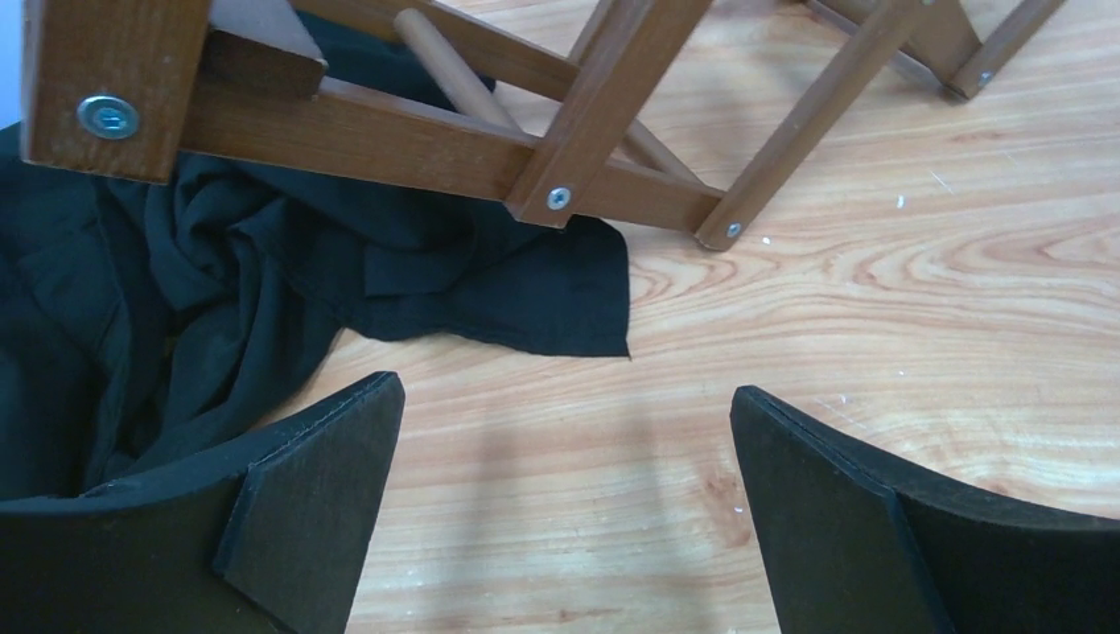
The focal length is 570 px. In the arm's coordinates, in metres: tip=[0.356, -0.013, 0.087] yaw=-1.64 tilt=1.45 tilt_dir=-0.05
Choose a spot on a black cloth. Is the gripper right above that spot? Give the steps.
Black cloth: at (184, 284)
Spot straight below the gripper: (597, 481)
Gap right in the picture ≈ -0.167 m
Gap up in the picture ≈ 0.073 m
Picture right, in the arm's axes = (cos(yaw), sin(yaw)) = (cos(-1.64), sin(-1.64)) = (-0.069, -0.998)
Picture up, in the arm's axes = (-sin(yaw), cos(yaw)) = (0.998, -0.069)
Move = gap right × picture right + gap up × picture up = -0.167 × (-0.069, -0.998) + 0.073 × (0.998, -0.069) = (0.084, 0.162) m
Target = tip + move = (0.356, -0.013) + (0.084, 0.162) = (0.440, 0.149) m
Length of the move = √(0.084² + 0.162²) = 0.182 m
Lined up (within 0.02 m)? 0.182 ≥ 0.02, so no
